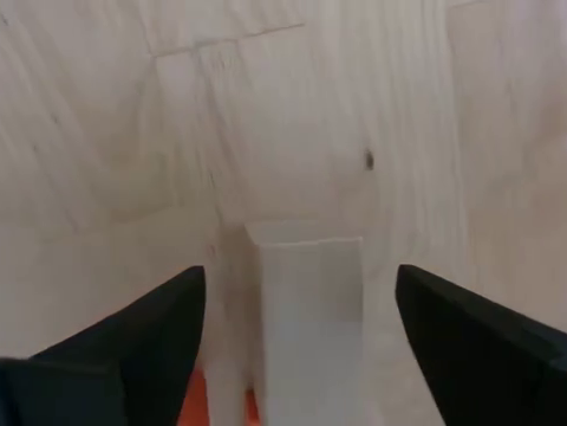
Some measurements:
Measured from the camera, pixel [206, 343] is 12.2 cm away.
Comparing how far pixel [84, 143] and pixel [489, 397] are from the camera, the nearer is pixel [489, 397].
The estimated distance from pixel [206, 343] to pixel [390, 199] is 7.6 cm.
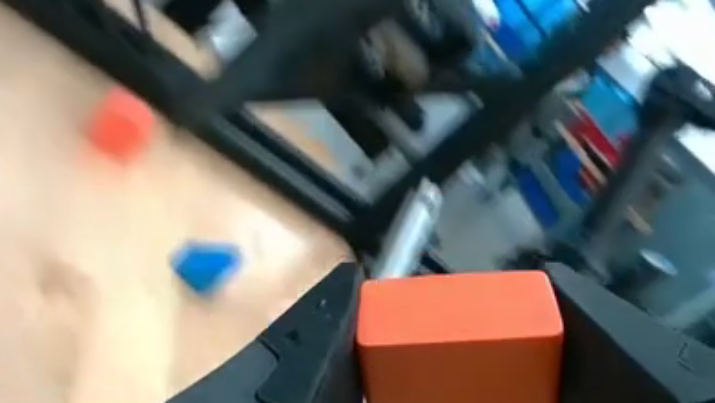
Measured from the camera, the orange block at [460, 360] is 8.4 cm away.
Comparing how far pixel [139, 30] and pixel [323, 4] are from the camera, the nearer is pixel [323, 4].
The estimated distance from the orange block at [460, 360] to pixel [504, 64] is 48.0 cm.
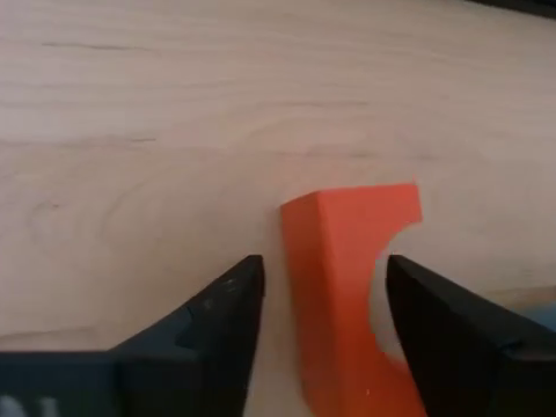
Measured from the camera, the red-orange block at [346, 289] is 9.2 cm away.
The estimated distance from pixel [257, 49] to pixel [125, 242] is 6.5 cm.
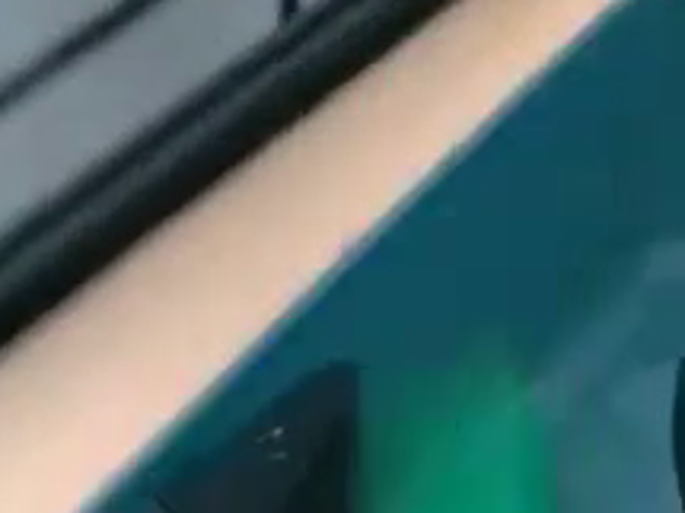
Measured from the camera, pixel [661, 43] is 21.4 cm away.
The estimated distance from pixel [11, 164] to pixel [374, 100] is 133.7 cm.
